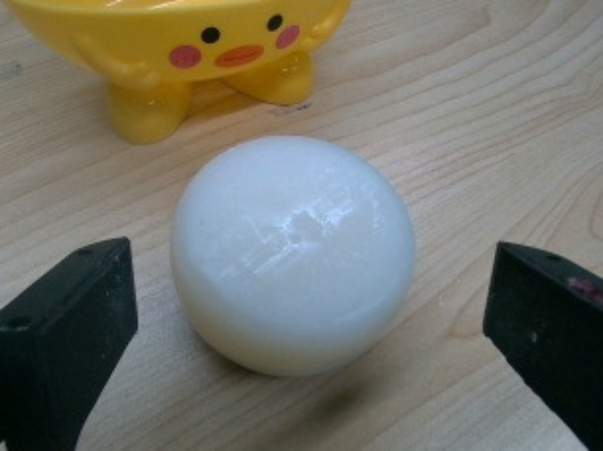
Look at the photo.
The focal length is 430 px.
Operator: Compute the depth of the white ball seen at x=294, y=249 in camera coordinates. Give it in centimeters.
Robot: Close to 10.2cm.
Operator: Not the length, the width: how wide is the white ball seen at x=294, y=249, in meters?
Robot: The white ball seen at x=294, y=249: about 0.062m.
